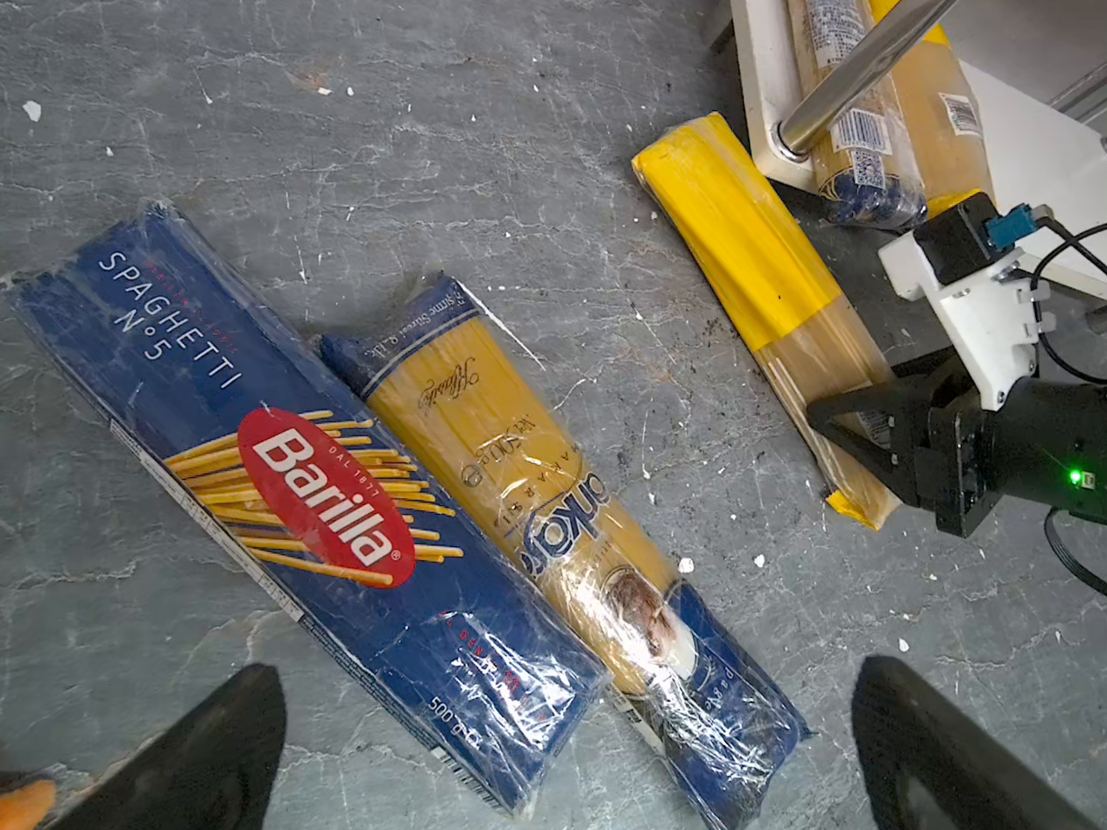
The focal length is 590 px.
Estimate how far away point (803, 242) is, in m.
0.389
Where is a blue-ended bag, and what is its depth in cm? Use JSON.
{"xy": [553, 523], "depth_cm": 26.7}
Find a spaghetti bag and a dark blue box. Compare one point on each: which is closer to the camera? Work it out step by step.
Spaghetti bag: pixel (760, 277), depth ≈ 37.9 cm
Dark blue box: pixel (316, 495), depth ≈ 22.1 cm
Compare the depths: 22.1 < 37.9
Closer: dark blue box
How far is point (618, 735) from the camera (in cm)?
27.8
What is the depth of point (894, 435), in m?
0.327
